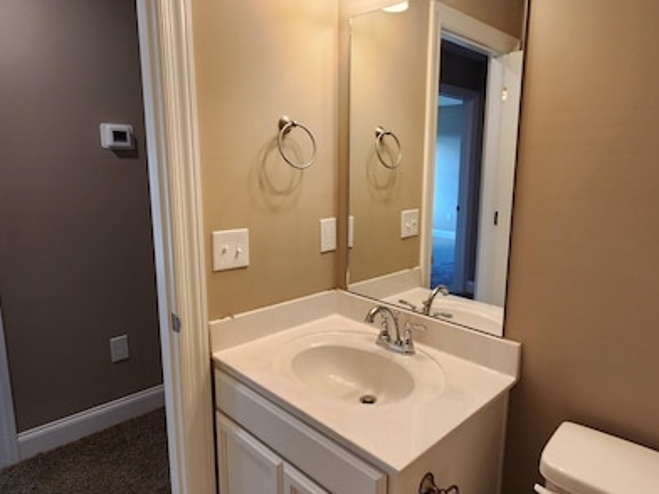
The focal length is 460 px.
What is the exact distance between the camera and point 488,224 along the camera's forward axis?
1.32 m

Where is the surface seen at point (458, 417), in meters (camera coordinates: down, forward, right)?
(0.41, 1.08, 0.31)

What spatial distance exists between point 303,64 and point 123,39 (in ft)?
3.99

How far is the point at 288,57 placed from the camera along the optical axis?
1512 mm

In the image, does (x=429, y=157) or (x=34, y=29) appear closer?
(x=429, y=157)

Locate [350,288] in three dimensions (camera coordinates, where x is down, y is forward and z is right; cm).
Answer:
(16, 176, 9)

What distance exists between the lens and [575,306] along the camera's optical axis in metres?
1.14

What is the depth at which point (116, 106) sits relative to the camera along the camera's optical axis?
2.30 m

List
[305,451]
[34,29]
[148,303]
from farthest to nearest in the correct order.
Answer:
[148,303]
[34,29]
[305,451]

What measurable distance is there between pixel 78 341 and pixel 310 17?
186 cm

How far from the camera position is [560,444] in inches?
41.3

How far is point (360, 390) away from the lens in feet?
4.88

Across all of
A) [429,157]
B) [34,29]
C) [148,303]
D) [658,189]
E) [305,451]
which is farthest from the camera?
[148,303]

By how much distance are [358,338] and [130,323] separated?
4.80ft

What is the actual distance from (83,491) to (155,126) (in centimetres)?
163

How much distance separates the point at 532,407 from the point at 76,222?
2104 millimetres

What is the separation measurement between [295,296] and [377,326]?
318 mm

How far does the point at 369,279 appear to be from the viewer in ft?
5.60

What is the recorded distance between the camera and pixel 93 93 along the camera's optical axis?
2.23 meters

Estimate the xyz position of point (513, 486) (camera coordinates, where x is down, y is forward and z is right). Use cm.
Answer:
(72, 134, 56)

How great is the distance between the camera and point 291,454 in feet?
4.00

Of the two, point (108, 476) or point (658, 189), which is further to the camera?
point (108, 476)

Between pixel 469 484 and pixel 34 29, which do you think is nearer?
pixel 469 484
